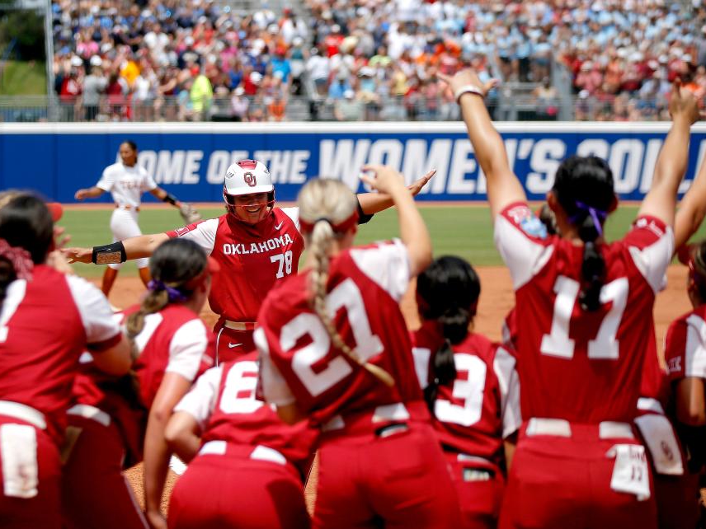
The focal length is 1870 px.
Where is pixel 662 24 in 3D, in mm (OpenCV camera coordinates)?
(8328, -6465, 50195)

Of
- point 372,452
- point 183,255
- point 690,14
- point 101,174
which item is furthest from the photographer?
point 690,14

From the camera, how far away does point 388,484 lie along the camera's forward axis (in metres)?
6.48

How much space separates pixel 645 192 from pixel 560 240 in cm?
3539

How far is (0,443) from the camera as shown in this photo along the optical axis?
22.2 feet

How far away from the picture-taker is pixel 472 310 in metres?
7.59

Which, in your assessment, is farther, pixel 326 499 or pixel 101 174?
pixel 101 174

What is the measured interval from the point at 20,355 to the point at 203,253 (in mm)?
1199

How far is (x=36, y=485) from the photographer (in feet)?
22.6

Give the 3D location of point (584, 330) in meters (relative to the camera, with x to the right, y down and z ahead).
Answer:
(0.82, 0.24, 6.61)

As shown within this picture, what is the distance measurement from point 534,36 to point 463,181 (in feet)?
25.4

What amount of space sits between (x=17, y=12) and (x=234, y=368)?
181 feet

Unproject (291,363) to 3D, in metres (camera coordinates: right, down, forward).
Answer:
(-0.22, 0.35, 6.61)

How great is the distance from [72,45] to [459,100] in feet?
144

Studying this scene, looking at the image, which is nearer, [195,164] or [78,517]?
[78,517]

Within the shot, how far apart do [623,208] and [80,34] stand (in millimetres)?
16530

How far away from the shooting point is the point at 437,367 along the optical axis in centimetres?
726

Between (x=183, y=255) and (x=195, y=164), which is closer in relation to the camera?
(x=183, y=255)

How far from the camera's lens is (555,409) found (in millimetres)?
6661

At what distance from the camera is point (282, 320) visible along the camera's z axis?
665 cm

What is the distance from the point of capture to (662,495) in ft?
25.2

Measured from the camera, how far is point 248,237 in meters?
12.7

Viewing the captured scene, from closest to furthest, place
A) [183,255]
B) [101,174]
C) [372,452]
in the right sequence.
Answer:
[372,452], [183,255], [101,174]
